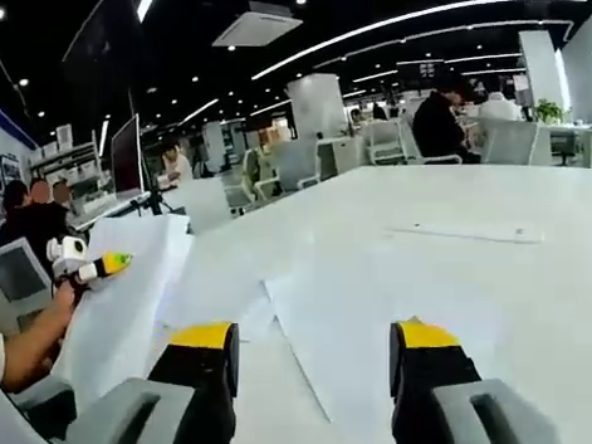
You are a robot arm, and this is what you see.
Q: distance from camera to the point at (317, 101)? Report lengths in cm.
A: 627.7
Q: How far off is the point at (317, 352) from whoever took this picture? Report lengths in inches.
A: 9.4
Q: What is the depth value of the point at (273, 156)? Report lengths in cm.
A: 271.7
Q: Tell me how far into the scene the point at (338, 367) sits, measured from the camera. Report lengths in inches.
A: 8.4
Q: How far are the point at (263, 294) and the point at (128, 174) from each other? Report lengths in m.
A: 0.682
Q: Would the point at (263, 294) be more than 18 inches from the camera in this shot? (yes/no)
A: No
